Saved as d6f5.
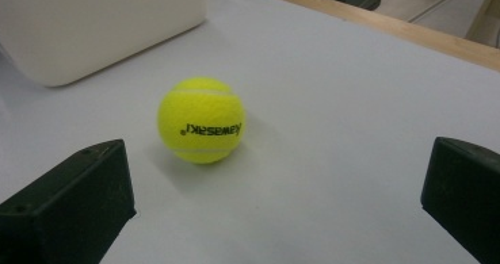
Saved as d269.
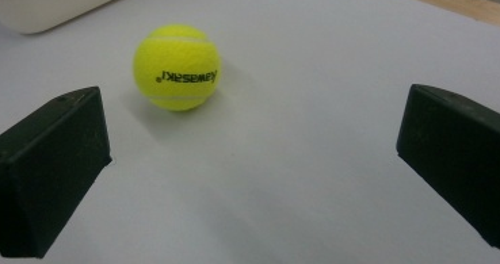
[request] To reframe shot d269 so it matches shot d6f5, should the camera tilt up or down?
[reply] Up.
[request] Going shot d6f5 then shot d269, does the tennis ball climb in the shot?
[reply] Yes.
